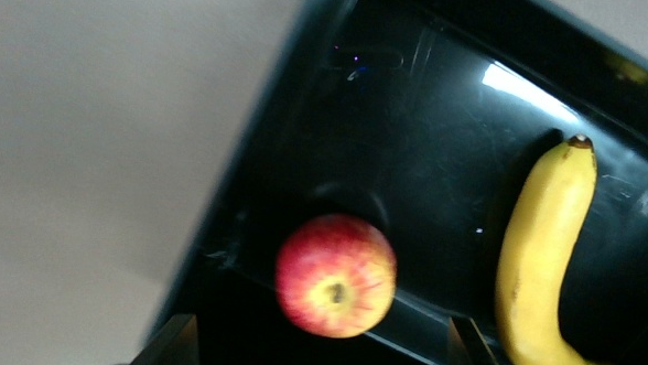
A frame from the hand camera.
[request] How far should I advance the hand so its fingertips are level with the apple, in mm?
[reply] 75
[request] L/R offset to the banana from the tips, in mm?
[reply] right 128
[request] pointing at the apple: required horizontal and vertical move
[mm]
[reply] right 3, then up 1
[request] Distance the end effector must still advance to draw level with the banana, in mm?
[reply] 97
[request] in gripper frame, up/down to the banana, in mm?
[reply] up 9
